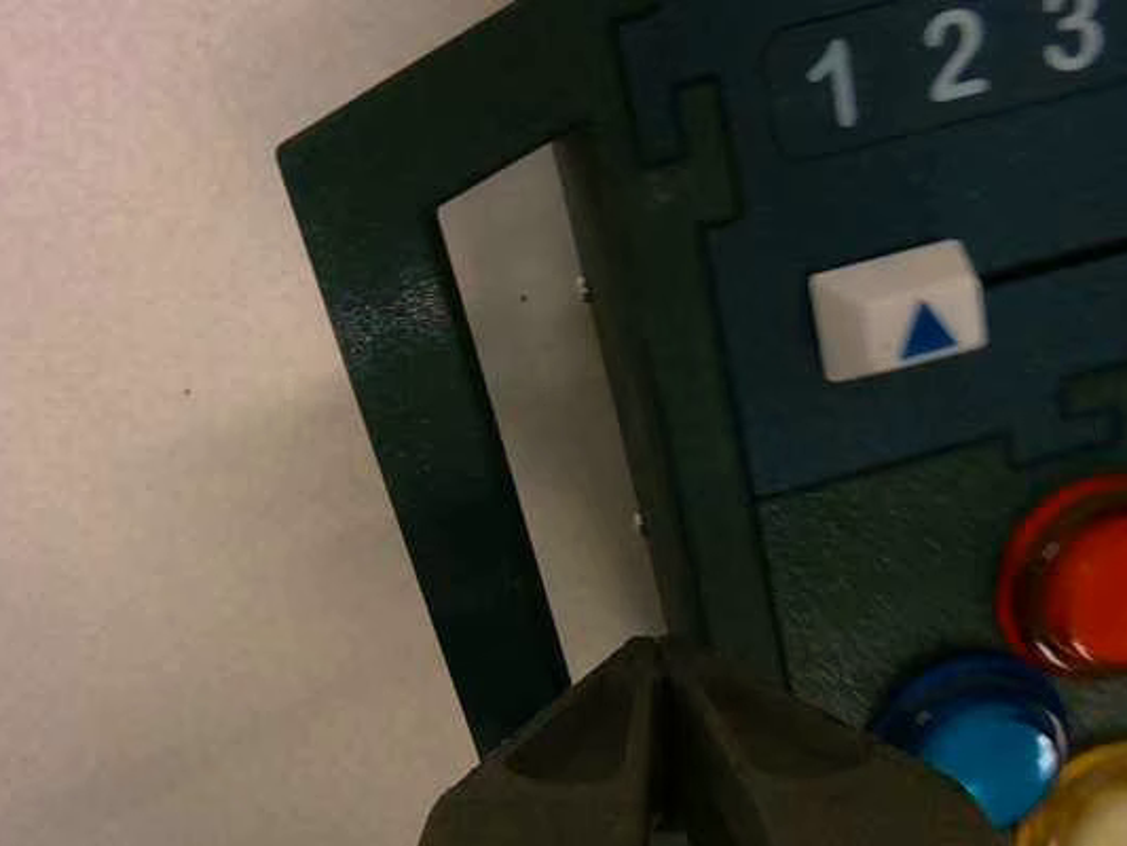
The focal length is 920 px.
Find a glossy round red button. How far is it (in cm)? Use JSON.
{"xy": [1104, 565], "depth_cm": 12.7}
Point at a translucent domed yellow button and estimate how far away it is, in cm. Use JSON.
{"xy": [1109, 844], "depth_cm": 14.6}
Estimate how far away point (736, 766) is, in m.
0.092
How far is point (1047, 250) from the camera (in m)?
0.119
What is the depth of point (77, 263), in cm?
19.4
